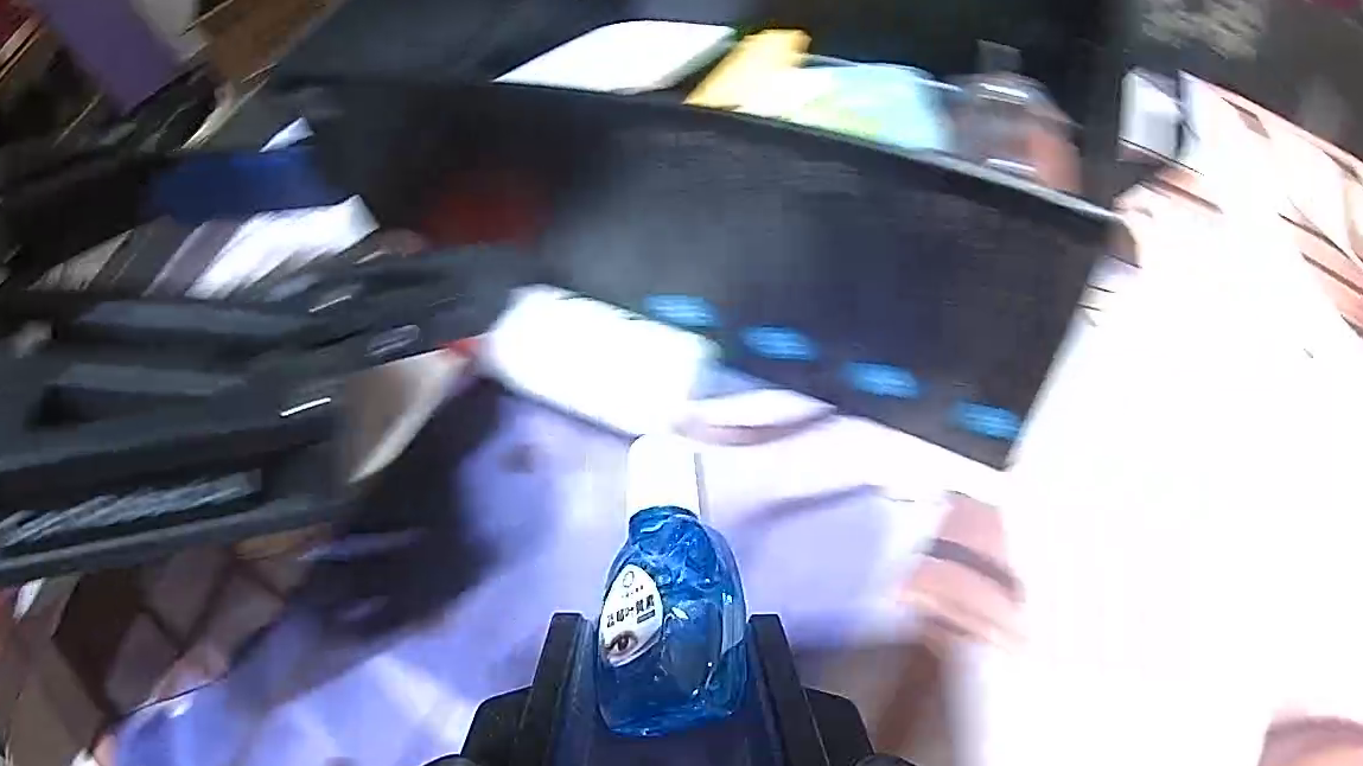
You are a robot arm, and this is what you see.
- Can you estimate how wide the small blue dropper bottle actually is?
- Just about 2.3 cm.
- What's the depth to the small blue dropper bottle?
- Close to 11.8 cm.
